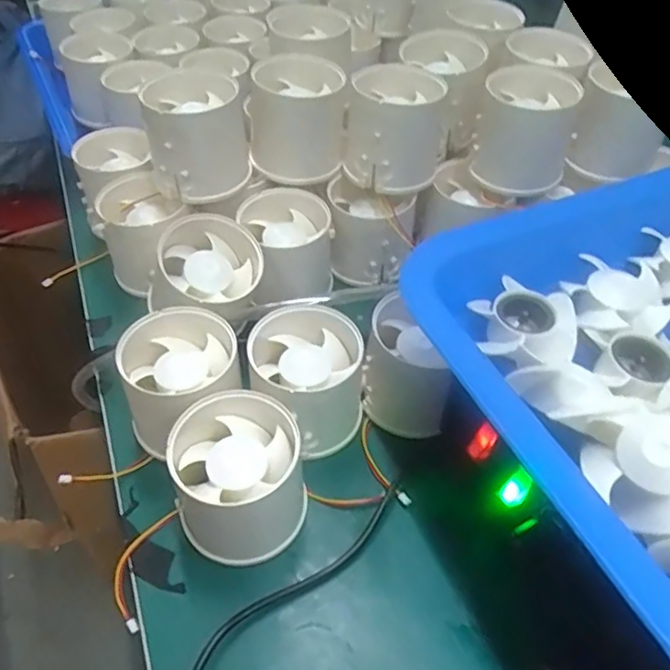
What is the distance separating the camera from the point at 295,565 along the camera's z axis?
25.6 centimetres

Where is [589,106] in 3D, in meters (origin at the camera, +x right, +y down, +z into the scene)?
(0.145, -0.130, 0.342)

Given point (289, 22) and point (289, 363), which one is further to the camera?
point (289, 22)

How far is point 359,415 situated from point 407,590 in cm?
8.4

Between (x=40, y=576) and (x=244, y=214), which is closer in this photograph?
(x=244, y=214)

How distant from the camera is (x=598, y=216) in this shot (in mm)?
272

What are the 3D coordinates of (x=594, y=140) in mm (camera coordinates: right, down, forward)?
(151, -113, 351)

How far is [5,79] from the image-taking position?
0.793 metres

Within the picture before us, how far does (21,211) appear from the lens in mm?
924

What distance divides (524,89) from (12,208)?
0.834 metres

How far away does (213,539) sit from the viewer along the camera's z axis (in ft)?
0.857

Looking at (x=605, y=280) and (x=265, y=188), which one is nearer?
(x=605, y=280)

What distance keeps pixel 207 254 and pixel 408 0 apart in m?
0.287

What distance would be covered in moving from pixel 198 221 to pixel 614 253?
0.201 m

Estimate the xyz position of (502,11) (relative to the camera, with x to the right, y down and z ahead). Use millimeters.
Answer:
(111, -215, 400)

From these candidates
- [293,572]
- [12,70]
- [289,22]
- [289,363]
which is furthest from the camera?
[12,70]

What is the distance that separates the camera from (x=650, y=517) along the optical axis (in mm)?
178

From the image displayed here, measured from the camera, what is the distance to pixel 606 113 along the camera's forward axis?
0.344 m

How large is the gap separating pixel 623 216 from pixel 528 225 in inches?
2.03

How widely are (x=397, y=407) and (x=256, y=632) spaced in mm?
116

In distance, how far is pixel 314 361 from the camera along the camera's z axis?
0.281 m

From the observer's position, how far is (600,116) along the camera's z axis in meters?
0.345

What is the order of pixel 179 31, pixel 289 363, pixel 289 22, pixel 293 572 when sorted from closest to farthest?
pixel 293 572 → pixel 289 363 → pixel 289 22 → pixel 179 31
